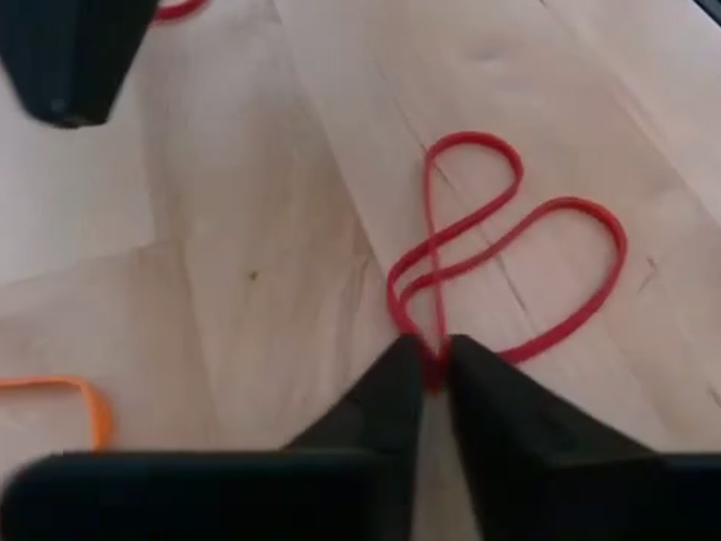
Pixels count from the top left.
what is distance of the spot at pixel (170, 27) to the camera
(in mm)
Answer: 163
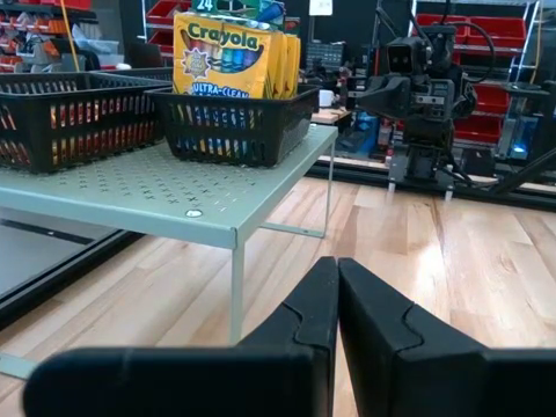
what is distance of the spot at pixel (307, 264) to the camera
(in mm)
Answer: 456
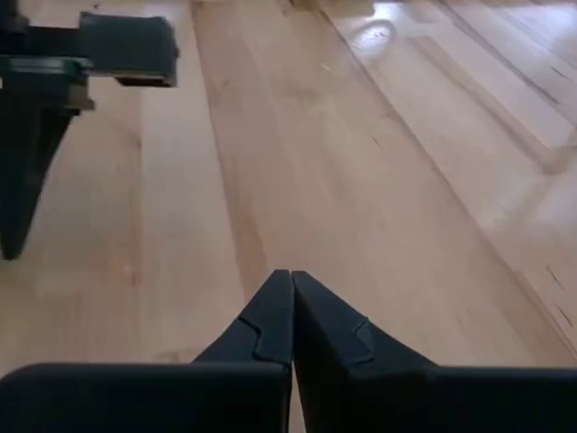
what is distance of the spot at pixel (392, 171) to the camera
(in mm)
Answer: 251
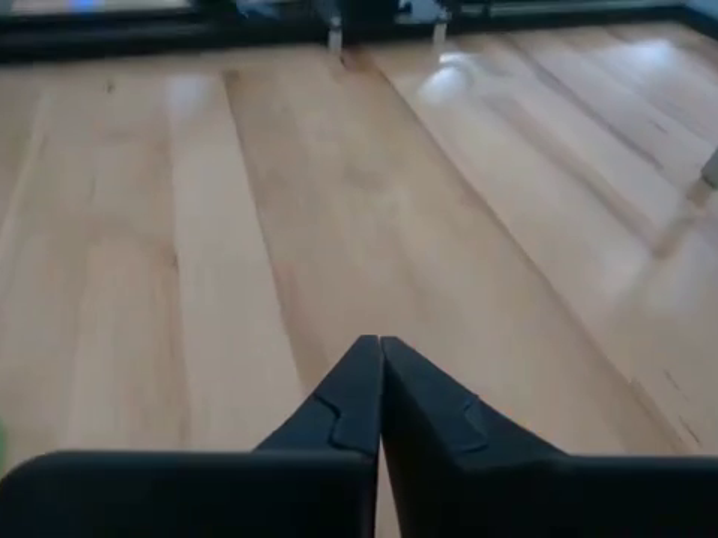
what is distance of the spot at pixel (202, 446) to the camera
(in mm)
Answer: 182
